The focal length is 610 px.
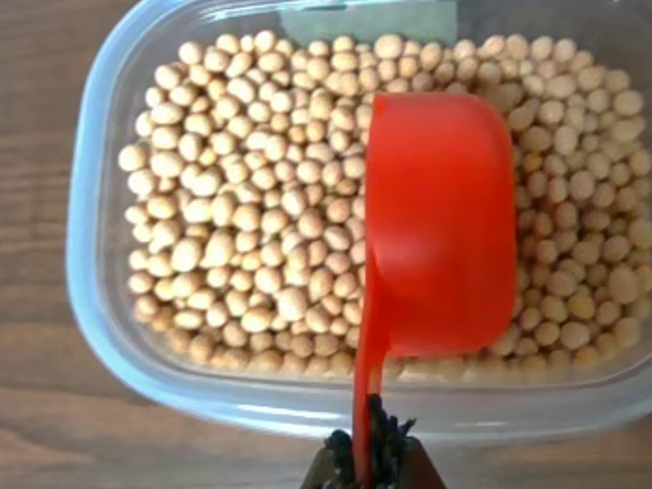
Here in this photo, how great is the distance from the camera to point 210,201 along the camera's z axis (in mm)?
164

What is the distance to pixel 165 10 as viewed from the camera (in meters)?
0.164

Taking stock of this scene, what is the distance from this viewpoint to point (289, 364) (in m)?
0.152

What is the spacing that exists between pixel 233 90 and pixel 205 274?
0.168 feet

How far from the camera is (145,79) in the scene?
16.9cm

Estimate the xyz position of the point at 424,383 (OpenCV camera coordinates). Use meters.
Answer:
(0.023, 0.033, 0.141)

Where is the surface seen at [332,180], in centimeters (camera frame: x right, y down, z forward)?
(0.2, -1.7, 16.3)

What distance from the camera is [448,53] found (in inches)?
6.67

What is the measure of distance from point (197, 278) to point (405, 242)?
0.205 ft

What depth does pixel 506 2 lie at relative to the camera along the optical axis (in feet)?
0.519

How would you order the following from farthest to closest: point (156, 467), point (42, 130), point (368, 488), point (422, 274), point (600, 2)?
point (42, 130) → point (156, 467) → point (600, 2) → point (422, 274) → point (368, 488)

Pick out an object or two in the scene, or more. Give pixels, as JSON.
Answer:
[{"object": "red scoop", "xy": [437, 223]}]

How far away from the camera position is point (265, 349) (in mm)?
155

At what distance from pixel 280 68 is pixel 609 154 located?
92 millimetres

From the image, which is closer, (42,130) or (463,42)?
(463,42)

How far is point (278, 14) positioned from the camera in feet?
0.554

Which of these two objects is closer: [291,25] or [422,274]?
[422,274]
